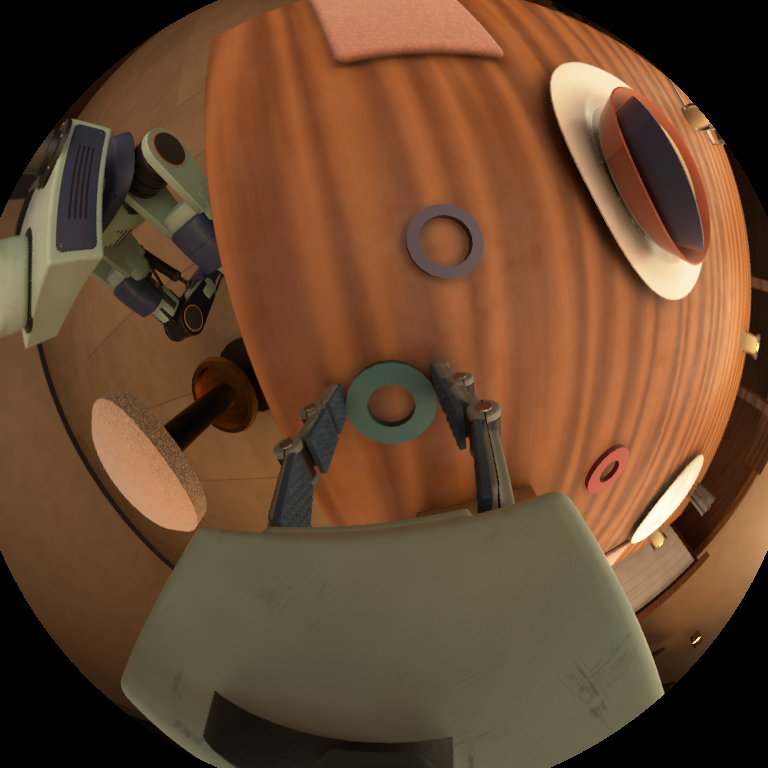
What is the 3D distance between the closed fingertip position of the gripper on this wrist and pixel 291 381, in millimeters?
79

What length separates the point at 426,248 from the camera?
15.0cm

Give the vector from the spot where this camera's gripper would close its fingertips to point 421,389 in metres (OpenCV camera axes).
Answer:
(0.024, -0.007, 0.010)

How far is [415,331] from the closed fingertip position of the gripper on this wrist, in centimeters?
5.1

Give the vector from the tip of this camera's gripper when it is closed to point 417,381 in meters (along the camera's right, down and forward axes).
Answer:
(0.021, -0.012, 0.008)

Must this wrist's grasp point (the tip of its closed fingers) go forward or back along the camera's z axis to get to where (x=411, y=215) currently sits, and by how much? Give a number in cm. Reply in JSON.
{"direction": "back", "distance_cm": 2.8}

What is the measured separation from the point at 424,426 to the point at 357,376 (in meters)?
0.064

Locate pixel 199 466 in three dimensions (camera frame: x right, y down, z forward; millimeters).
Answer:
(-1230, 550, 1304)

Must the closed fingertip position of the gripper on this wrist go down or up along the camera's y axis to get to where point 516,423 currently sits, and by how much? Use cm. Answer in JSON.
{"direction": "down", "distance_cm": 2.4}

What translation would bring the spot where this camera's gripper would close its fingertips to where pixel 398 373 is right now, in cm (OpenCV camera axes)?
(0.8, -1.8, 0.6)

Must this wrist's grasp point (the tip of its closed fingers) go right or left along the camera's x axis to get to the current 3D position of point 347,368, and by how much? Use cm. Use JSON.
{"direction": "left", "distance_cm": 2.9}

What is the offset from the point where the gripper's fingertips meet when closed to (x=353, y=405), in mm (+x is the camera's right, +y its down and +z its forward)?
(-25, 5, 16)

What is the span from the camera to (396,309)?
16.7cm

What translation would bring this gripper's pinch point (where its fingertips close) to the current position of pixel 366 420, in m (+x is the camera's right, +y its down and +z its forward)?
(-0.016, 0.017, 0.021)

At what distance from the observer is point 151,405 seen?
3.759 ft

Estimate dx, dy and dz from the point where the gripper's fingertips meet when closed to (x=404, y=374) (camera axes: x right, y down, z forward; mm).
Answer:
(12, -17, 6)

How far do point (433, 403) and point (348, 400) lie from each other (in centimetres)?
6.3

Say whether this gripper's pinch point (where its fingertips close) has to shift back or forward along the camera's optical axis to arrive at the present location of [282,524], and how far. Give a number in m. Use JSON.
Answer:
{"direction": "back", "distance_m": 0.098}

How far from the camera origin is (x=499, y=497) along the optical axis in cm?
6.6

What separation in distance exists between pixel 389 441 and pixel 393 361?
0.215 ft
